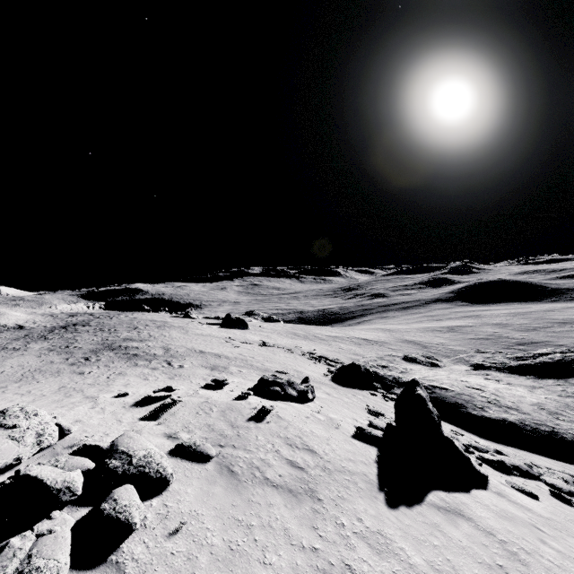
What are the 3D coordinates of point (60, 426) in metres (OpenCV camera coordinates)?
(-5.94, 3.66, 7.52)

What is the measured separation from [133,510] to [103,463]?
85.8 inches

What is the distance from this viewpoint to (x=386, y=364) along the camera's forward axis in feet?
111

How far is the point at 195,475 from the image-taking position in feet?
23.4

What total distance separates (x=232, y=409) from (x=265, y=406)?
4.42 feet

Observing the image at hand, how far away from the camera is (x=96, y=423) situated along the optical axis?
29.3ft

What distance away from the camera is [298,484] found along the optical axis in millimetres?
7598

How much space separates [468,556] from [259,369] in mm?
17524

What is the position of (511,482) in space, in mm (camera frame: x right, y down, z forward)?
(8593, 7461, 10977)

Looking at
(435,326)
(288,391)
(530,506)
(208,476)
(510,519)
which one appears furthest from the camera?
(435,326)

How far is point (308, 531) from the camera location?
620 centimetres

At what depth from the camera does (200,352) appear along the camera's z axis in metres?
27.6

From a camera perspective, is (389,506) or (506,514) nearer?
(389,506)

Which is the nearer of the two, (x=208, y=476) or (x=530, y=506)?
(x=208, y=476)

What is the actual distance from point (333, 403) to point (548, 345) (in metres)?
55.2

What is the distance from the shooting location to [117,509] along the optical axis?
5.37 metres

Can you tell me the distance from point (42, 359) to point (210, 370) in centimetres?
1563

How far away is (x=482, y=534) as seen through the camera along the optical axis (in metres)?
7.25

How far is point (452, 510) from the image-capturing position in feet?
26.0

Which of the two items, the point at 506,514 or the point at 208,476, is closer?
the point at 208,476

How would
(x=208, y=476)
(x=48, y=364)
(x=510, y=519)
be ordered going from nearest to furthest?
(x=208, y=476)
(x=510, y=519)
(x=48, y=364)

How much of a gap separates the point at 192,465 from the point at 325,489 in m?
3.57

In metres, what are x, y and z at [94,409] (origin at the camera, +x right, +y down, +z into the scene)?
(-6.89, 4.38, 10.27)
